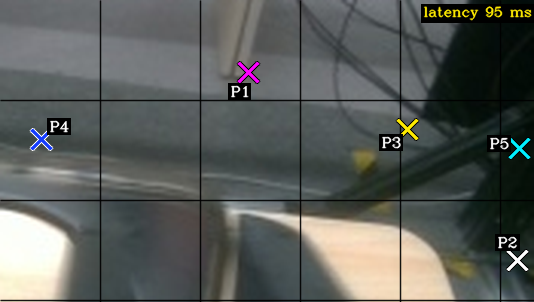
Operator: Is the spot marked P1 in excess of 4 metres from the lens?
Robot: no
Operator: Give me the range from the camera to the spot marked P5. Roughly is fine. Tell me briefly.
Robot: It's about 1.2 metres away.
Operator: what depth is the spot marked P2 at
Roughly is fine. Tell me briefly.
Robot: Roughly 1.3 metres.
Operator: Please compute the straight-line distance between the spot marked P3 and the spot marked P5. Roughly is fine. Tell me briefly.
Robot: Somewhere around 0.4 metres.
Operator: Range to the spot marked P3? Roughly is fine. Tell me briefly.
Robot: Approximately 1.6 metres.
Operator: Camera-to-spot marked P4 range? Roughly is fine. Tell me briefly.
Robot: The camera is 1.3 metres from the spot marked P4.
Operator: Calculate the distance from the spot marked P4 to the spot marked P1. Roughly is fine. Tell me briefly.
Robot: Somewhere around 0.6 metres.
